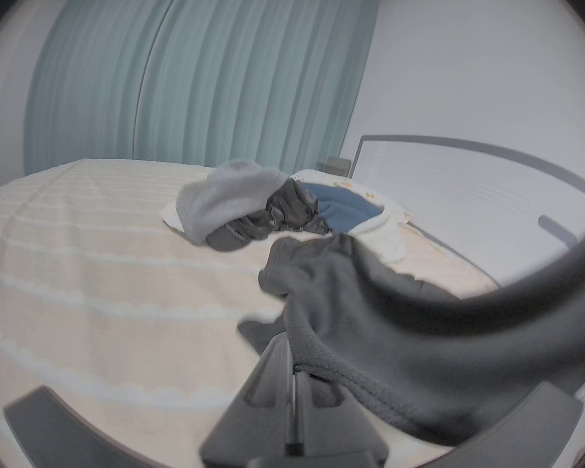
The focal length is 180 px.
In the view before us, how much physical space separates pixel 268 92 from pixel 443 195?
4.392 feet

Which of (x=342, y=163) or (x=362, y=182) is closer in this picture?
(x=362, y=182)

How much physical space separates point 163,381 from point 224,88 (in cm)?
158.9

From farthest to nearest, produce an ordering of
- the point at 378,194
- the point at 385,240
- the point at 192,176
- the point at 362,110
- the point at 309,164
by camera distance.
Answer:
the point at 309,164
the point at 362,110
the point at 378,194
the point at 192,176
the point at 385,240

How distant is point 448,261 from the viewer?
1.589ft

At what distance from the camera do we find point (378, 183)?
1003mm

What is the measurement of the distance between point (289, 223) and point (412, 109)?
1.055 meters

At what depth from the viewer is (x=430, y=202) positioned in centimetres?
67.0

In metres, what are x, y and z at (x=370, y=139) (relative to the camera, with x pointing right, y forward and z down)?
(0.533, 1.111, -0.661)

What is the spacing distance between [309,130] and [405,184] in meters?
0.978

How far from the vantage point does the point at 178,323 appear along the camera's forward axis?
129 mm

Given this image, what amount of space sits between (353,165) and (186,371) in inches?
56.04

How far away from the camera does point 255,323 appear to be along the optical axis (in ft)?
0.479

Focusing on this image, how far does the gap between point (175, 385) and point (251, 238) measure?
9.14 inches

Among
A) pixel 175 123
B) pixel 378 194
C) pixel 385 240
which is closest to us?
pixel 385 240

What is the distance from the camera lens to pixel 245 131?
1260 mm

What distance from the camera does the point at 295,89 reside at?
47.36 inches

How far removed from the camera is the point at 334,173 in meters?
1.430

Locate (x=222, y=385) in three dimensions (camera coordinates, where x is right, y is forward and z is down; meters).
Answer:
(-0.050, 0.096, 0.106)

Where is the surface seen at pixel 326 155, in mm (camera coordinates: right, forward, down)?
(310, 1578, -722)

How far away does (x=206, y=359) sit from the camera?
4.35 inches

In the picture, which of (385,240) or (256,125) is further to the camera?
(256,125)

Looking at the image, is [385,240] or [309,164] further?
[309,164]
